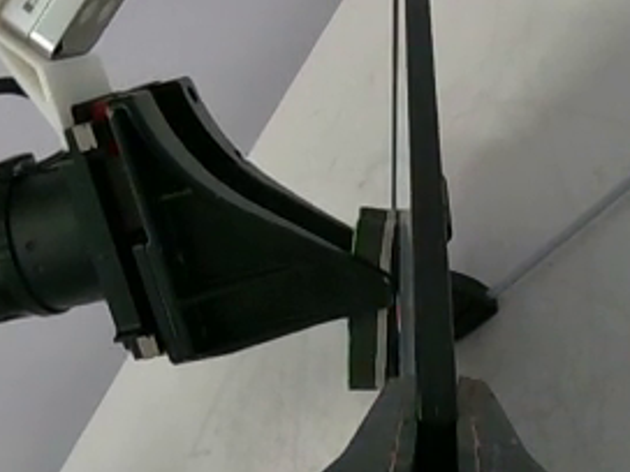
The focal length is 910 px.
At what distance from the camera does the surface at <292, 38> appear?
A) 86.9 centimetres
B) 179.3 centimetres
A
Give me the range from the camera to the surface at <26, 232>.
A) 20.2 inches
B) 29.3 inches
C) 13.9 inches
C
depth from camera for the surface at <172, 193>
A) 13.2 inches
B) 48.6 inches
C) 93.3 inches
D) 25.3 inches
A
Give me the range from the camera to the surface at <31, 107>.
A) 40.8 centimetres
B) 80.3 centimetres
B
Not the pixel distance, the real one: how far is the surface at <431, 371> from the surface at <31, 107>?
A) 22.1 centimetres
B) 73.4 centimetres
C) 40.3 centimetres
B
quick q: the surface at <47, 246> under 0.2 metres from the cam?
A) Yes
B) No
B
